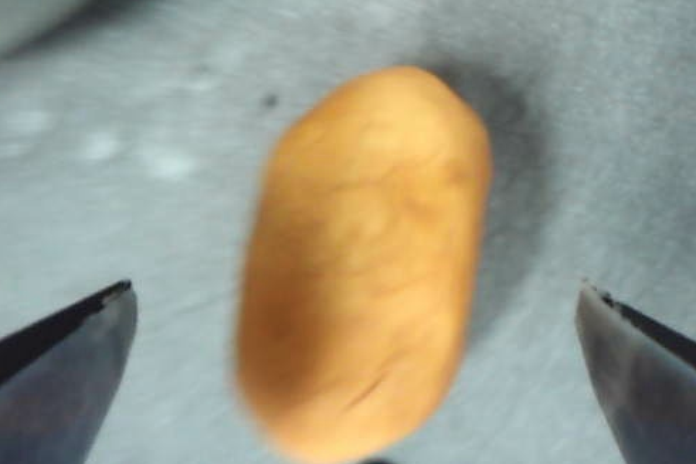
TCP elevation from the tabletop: 2.3 inches.
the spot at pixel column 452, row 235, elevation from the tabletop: 1.9 inches.
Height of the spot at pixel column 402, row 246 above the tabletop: 2.0 inches.
